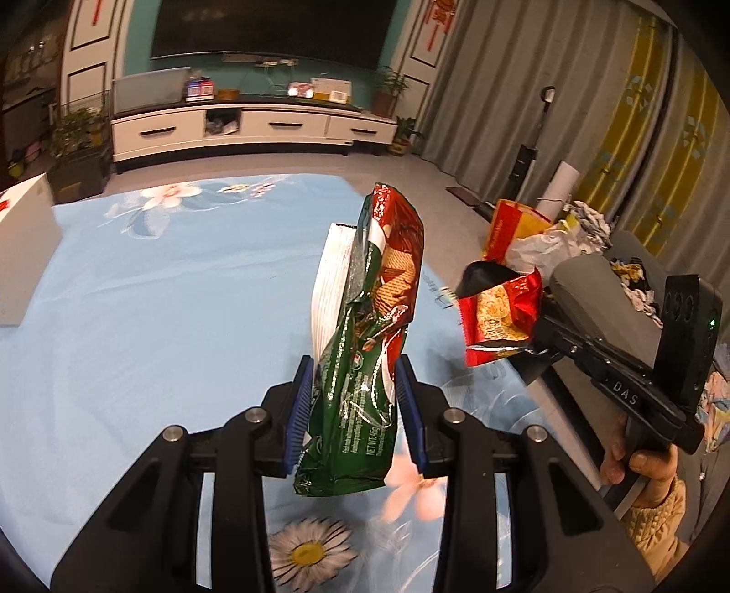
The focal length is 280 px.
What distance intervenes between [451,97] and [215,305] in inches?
105.55

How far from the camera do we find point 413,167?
7.115 ft

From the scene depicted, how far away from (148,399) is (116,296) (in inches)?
5.22

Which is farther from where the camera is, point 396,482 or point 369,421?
point 396,482

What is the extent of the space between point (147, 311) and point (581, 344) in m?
0.381

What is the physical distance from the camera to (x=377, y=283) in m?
0.118

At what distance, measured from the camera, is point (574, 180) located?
1.228m

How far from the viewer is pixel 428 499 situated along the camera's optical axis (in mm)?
173

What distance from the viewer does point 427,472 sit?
0.206ft

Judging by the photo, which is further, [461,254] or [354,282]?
[461,254]

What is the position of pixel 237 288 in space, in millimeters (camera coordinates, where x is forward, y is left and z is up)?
(280, 124, 5)

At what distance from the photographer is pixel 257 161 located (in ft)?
5.016

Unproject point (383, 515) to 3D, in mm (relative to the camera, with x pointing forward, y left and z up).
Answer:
(159, -22, -165)

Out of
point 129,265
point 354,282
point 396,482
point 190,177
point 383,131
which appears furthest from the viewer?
point 383,131

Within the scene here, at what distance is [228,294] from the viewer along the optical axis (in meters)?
0.272

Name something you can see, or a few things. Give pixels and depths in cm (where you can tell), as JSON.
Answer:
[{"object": "blue flowered tablecloth", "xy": [160, 297], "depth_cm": 24.2}, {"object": "white box", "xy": [23, 247]}]

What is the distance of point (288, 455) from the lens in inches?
2.62

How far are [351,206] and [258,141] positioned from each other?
4.819ft
